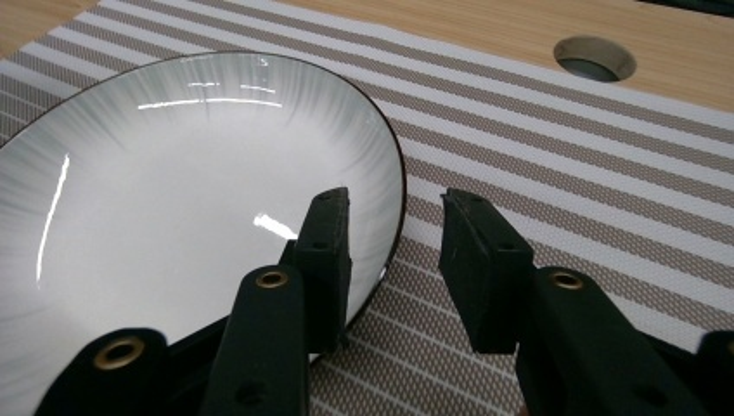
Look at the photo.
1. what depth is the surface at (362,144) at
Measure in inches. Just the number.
6.8
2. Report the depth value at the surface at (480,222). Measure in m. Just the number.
0.084
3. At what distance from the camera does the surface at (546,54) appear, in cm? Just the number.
24.4
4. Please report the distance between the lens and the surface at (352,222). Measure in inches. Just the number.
6.5
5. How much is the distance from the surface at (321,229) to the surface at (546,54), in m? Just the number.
0.230
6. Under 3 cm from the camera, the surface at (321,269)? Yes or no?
No
